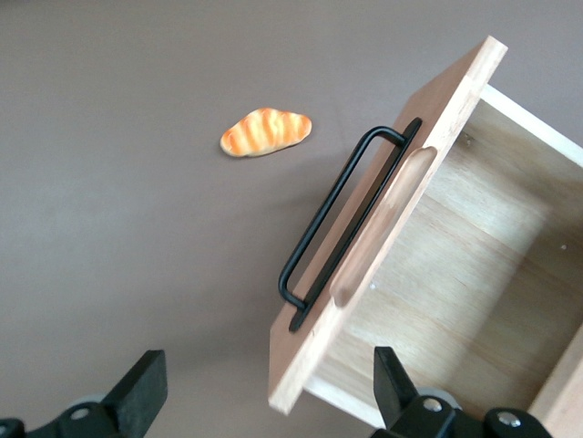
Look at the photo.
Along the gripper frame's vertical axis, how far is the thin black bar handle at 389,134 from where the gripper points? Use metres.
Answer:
0.100m up
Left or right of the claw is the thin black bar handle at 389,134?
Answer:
right
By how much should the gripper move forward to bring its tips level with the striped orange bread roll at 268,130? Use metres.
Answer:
0.372m
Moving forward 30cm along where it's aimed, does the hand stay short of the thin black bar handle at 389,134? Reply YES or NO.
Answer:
NO
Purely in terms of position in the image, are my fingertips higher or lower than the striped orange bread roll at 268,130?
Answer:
lower
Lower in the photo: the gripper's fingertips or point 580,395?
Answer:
point 580,395
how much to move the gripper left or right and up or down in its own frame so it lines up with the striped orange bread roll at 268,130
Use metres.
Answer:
0.023m to the left, then 0.128m up
